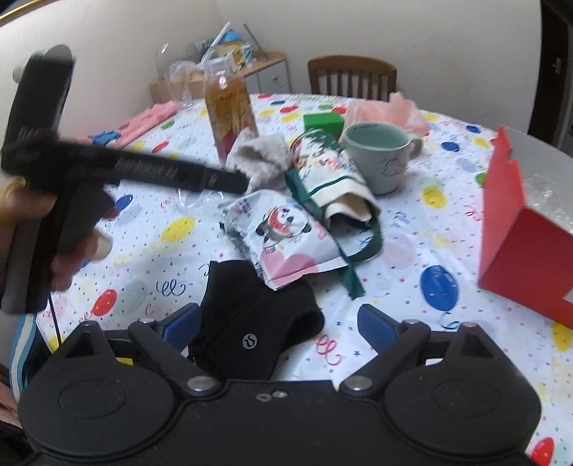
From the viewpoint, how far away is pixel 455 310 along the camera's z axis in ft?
0.687

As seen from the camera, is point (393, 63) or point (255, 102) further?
point (393, 63)

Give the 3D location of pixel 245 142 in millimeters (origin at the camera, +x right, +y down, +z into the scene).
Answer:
(-44, -126, 313)

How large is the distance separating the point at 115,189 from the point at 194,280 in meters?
0.349

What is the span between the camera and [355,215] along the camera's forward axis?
0.272 metres

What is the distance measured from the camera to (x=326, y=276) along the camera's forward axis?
10.20 inches

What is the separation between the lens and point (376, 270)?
25.6 cm

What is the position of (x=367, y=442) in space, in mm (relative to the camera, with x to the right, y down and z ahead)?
(16, 37, 38)

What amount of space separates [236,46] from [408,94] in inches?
32.87

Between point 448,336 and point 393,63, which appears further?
point 393,63

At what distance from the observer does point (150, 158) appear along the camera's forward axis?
0.130 m

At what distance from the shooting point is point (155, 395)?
48mm

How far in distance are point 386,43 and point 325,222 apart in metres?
1.163

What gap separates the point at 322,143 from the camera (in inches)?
12.83

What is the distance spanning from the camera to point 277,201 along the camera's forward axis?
0.275 meters

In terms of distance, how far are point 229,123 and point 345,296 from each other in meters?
0.283

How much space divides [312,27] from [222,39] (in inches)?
17.64

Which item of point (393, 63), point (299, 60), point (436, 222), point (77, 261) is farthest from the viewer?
point (299, 60)

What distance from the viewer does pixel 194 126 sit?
2.018 feet

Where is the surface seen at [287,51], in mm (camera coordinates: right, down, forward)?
(32, -992, 1110)

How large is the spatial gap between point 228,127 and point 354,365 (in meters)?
0.340

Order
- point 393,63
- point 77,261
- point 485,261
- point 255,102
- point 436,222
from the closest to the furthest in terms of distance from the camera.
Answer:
point 77,261
point 485,261
point 436,222
point 255,102
point 393,63

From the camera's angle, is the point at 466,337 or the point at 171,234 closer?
the point at 466,337
